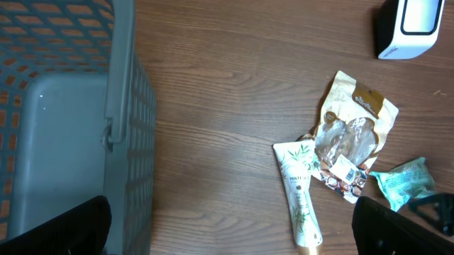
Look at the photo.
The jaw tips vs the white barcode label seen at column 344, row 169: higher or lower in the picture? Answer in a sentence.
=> In the picture, the jaw tips appear lower than the white barcode label seen at column 344, row 169.
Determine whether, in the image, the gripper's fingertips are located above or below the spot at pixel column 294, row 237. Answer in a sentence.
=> The gripper's fingertips appear above the spot at pixel column 294, row 237 in the image.
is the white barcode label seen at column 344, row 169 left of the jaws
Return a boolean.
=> False
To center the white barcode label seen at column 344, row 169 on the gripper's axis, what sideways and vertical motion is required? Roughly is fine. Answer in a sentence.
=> Shift 9 in right and 8 in down.
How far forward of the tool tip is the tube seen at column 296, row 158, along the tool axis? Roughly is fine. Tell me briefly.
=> 12 in more.
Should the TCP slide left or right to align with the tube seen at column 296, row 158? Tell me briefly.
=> Right!
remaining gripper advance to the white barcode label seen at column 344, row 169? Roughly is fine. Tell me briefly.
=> The white barcode label seen at column 344, row 169: 11 in.
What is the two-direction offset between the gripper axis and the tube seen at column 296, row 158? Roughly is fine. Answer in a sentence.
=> You'd move 5 in right and 7 in down.
